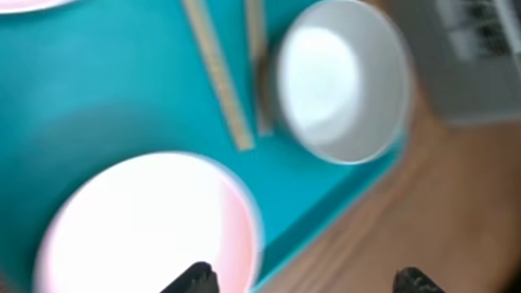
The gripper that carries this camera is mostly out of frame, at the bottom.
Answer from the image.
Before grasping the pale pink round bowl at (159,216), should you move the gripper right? No.
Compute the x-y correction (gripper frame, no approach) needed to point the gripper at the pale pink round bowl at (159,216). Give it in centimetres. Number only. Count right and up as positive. [-9.6, -10.7]
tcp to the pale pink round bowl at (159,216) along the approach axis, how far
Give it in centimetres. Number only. 16.3
